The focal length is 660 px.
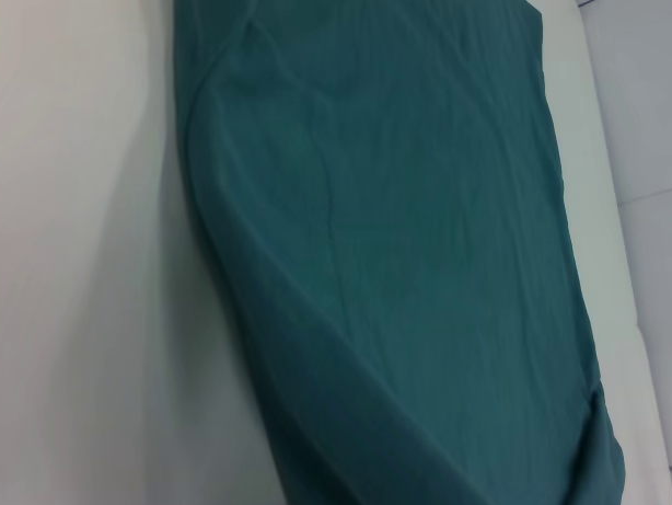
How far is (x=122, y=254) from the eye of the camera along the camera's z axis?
0.628ft

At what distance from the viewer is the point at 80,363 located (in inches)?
6.76

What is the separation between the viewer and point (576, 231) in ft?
2.325

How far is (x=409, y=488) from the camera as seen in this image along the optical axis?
246mm

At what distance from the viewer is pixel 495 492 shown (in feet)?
1.195

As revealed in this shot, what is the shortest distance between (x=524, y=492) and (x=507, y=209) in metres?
0.209

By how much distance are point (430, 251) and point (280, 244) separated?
0.145 m

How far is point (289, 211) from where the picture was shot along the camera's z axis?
26.0 cm

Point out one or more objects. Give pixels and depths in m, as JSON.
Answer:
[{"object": "shirt", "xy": [423, 266], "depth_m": 0.359}]

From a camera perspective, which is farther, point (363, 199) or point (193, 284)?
point (363, 199)

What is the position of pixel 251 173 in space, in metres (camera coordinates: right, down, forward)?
(-0.031, -0.029, 0.241)

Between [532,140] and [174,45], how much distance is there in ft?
1.529

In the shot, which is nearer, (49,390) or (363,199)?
(49,390)

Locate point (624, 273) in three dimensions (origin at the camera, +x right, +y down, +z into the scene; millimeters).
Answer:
(376, 27, 882)

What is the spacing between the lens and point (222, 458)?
205 millimetres

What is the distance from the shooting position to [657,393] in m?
0.854

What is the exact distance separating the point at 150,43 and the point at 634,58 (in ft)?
3.293

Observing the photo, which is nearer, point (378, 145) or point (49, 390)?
point (49, 390)
